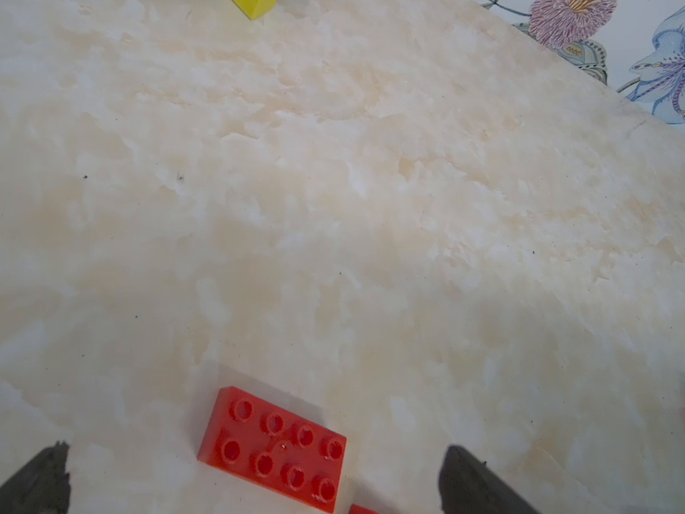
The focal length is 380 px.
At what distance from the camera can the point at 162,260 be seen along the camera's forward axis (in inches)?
7.26

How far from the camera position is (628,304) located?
0.413 metres

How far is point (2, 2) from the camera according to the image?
0.579ft

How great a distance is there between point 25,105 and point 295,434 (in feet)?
0.676

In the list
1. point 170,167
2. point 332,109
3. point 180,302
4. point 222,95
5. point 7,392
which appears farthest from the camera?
point 332,109

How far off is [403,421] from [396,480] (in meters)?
0.029

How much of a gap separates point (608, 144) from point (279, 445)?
1.679 ft

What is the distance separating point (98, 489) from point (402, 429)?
162 mm

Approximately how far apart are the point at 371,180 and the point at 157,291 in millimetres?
171

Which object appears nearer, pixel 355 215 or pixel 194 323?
pixel 194 323

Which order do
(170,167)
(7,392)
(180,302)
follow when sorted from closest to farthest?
1. (7,392)
2. (180,302)
3. (170,167)

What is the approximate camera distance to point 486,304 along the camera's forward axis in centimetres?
31.0

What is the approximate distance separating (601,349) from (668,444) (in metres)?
0.082

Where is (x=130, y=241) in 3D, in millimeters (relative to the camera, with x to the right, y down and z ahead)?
(-108, -8, 178)

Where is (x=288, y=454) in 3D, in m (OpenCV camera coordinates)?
(-0.026, 0.085, 0.175)

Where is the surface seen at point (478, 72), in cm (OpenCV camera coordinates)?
(13.0, -17.3, 42.3)

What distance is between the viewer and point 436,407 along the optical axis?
0.830 feet

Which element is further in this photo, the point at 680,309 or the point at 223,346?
the point at 680,309

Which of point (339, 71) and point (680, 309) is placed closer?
point (339, 71)

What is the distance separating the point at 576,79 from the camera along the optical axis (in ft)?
1.760

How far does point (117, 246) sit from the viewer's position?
17.4 centimetres

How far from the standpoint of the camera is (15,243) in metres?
0.148

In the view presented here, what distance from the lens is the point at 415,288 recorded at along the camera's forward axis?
0.277 meters
